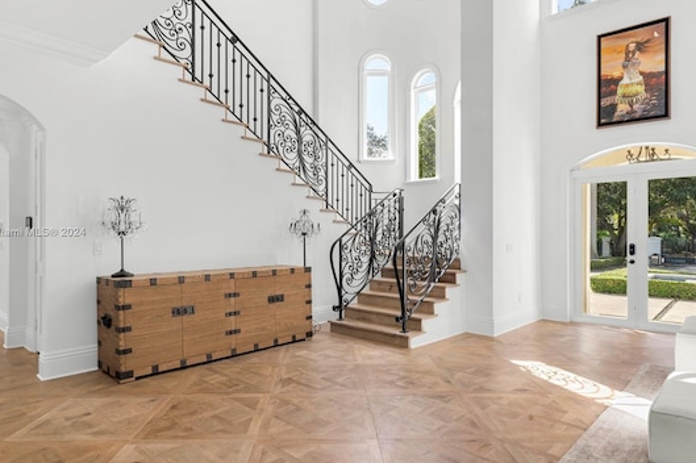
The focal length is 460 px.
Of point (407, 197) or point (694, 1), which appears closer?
point (694, 1)

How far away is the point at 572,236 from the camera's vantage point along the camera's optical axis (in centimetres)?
703

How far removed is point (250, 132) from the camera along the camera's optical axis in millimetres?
5965

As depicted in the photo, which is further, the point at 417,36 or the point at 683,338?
the point at 417,36

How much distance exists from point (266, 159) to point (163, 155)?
1403 mm

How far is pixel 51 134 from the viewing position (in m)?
4.23

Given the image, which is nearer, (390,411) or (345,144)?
(390,411)

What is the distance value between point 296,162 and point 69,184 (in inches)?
136

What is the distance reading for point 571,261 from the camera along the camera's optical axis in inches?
277

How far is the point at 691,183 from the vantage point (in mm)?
6119

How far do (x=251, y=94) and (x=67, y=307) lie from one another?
4.83 metres

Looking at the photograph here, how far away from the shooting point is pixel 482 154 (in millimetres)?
6169

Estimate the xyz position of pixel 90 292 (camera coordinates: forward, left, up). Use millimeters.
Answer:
(4478, 2564, -608)

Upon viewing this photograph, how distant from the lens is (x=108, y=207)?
15.0 feet

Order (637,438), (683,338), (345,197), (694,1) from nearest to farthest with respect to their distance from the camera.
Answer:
1. (637,438)
2. (683,338)
3. (694,1)
4. (345,197)

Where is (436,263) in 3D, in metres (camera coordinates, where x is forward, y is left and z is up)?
(6.30, -1.21, -0.44)

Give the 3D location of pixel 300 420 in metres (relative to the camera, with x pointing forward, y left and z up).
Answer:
(3.22, 0.34, -1.34)

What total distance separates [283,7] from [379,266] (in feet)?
16.2

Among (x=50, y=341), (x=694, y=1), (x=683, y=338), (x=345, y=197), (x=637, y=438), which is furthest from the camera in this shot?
(x=345, y=197)

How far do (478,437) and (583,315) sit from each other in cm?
483

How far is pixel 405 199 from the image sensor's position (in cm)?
890

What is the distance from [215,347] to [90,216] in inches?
71.8

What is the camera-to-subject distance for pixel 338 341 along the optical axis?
18.6 feet
